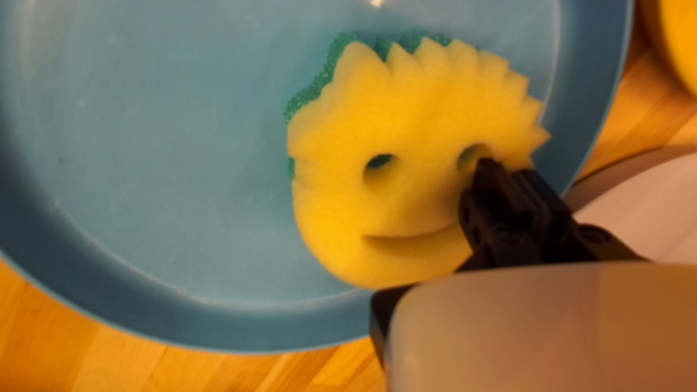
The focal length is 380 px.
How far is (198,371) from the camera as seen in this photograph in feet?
0.78

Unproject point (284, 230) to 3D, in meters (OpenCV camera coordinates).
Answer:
(-0.029, 0.018, 0.188)

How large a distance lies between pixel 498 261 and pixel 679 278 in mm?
36

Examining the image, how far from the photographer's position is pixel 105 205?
0.514ft

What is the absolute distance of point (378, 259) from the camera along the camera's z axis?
0.16 meters

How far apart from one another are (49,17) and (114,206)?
0.234ft

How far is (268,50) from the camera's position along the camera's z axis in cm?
14.1

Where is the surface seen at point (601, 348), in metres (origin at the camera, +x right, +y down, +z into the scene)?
(0.041, 0.025, 0.062)

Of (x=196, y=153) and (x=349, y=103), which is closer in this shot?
(x=349, y=103)

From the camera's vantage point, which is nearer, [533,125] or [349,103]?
[349,103]

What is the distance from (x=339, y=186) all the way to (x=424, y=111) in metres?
0.04

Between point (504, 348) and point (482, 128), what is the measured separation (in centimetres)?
9.3

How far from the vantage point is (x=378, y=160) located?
0.501ft

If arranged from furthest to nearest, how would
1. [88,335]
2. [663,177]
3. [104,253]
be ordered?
1. [663,177]
2. [88,335]
3. [104,253]

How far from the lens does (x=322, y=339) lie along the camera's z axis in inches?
8.37

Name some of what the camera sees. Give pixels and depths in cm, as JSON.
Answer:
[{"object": "sponge", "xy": [421, 196], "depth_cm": 15.0}]

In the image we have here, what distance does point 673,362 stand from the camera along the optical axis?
6.0cm

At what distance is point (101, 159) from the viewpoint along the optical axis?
0.479ft
